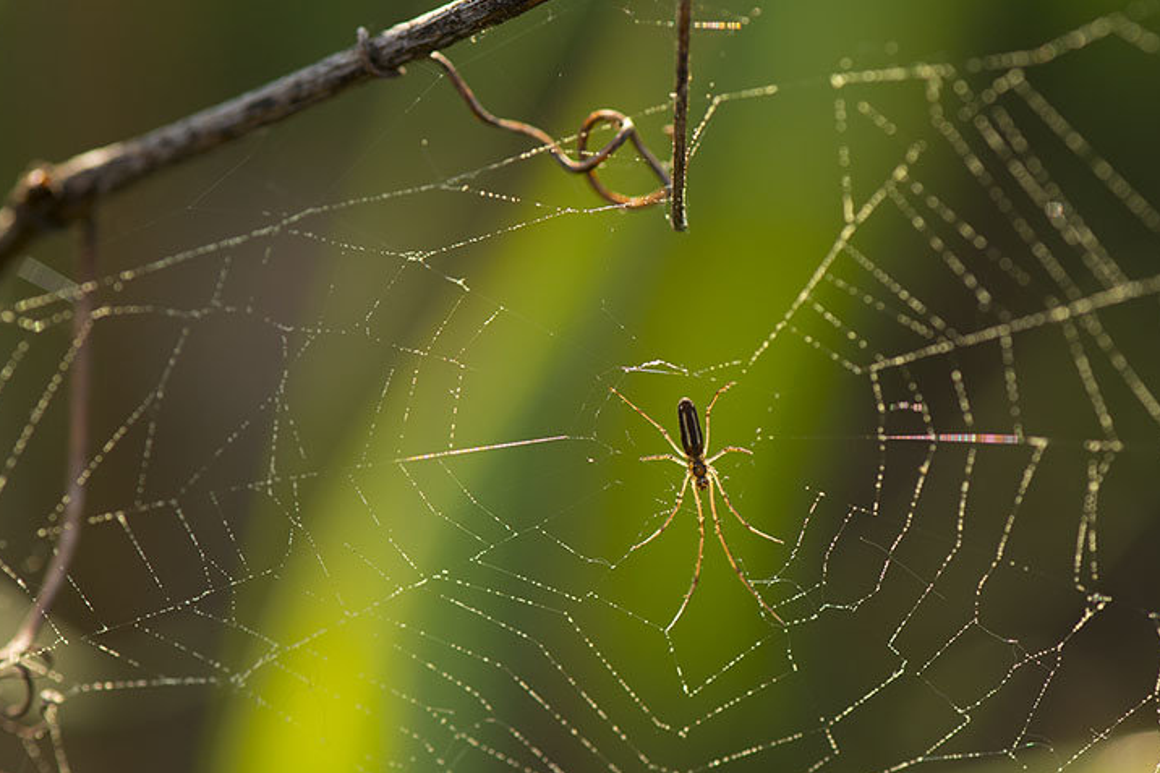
Depth of the spider at (700, 485) from the viewer, in inches?
=> approximately 7.6 in
